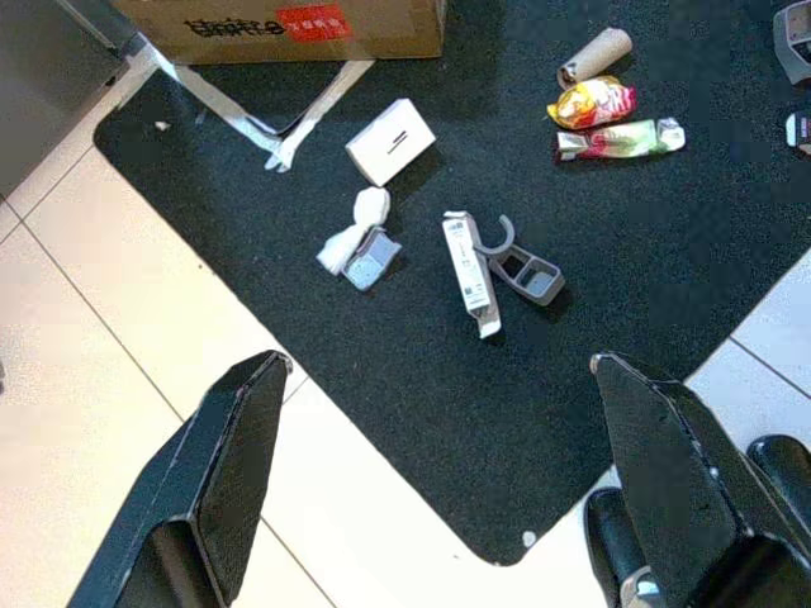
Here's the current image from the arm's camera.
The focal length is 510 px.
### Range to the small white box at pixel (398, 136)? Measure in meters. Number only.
0.679

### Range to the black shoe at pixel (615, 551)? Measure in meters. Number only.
0.565

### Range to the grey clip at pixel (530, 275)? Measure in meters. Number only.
0.647

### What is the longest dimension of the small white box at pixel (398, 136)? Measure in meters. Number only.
0.106

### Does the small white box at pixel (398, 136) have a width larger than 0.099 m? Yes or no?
no

